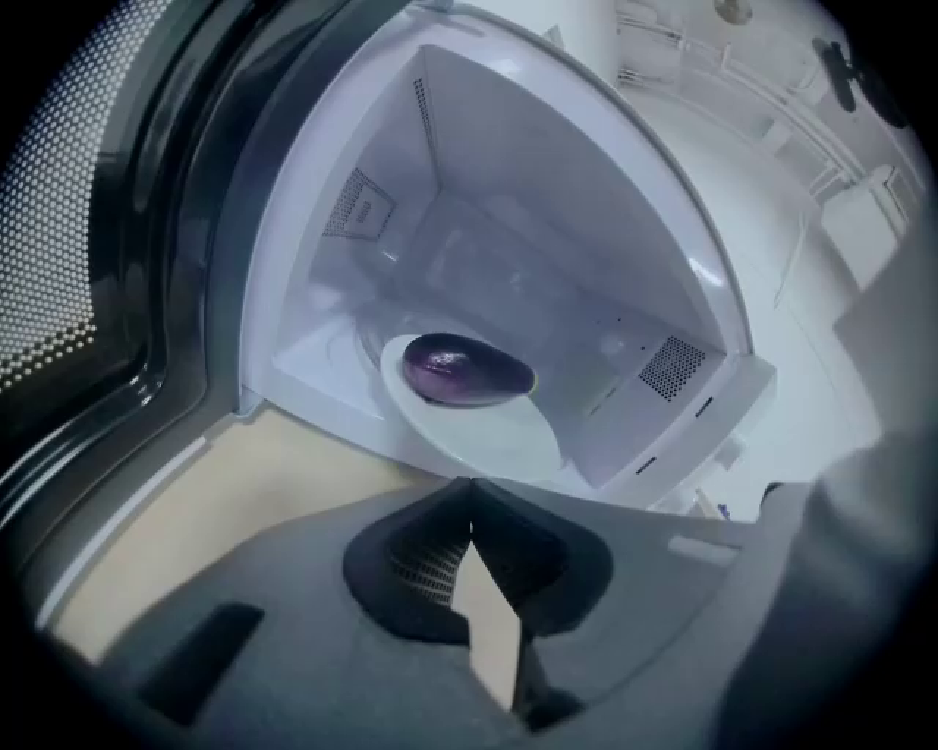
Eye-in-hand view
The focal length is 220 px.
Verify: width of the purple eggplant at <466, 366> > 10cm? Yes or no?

no

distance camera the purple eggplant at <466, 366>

Its depth is about 14.1cm.

